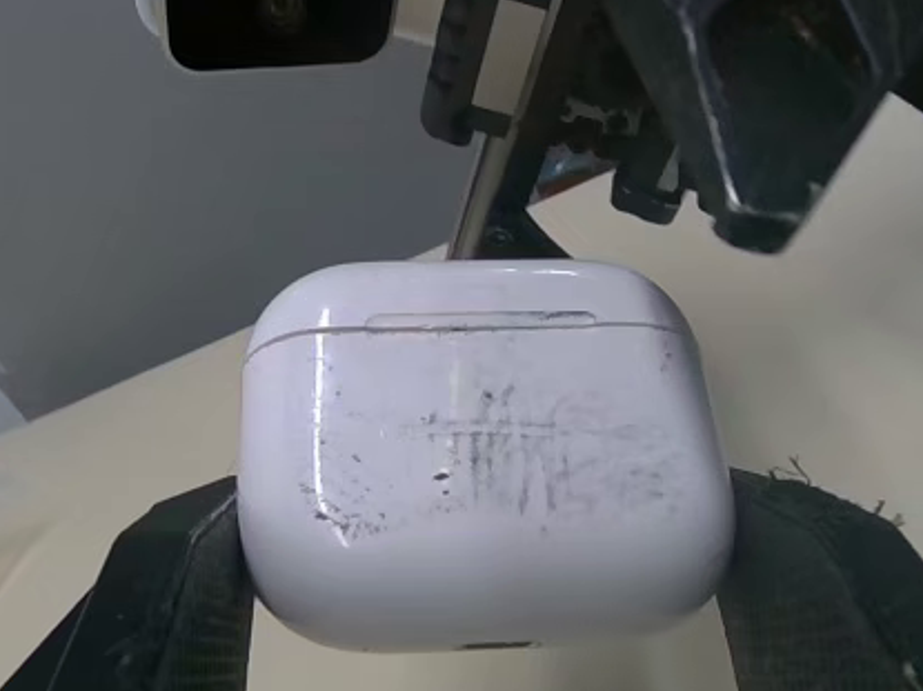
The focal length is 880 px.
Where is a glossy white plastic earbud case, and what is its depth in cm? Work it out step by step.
Location: (481, 452)
Edge pixels: (240, 458), (718, 452)
Size in pixels = √((718 - 240)² + (458 - 452)²) = 478 px
Real size ≈ 4.9 cm
Distance from the camera = focal length · real size / size in pixels = 880 · 4.9 / 478 = 9.0 cm
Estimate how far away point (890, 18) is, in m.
0.071
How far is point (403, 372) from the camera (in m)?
0.091
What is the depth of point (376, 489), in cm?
8.5
